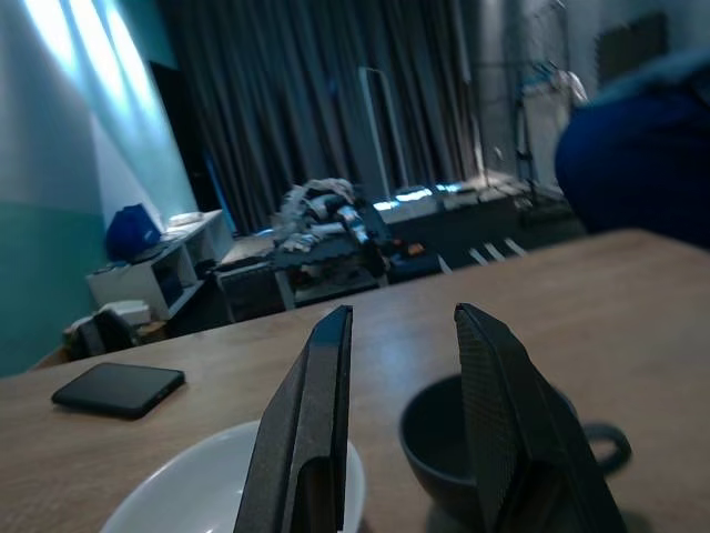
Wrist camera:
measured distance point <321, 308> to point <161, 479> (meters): 0.39
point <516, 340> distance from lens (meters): 0.09
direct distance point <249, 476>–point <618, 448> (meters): 0.25
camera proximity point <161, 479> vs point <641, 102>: point <161, 479>
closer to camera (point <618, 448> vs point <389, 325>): point <618, 448>
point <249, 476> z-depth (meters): 0.07
